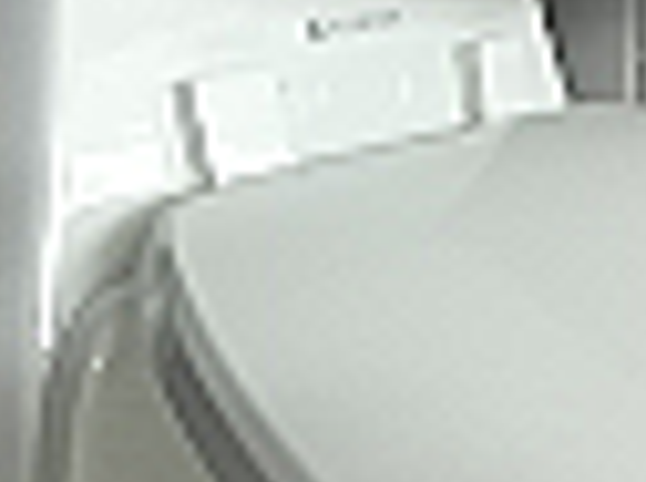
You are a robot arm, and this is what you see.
viewer distance to the surface at (374, 66) - 40.0 centimeters
viewer distance to the surface at (87, 66) - 31.8 centimeters
viewer distance to the surface at (107, 282) - 31.7 centimeters
viewer distance to the surface at (281, 76) - 36.8 centimeters
viewer distance to the surface at (169, 25) - 33.8 centimeters
viewer distance to the surface at (476, 5) - 44.5 centimeters
direct distance the surface at (87, 66)–the surface at (138, 97) - 1.9 centimeters
d(the surface at (107, 282), the surface at (169, 25)) - 9.3 centimeters
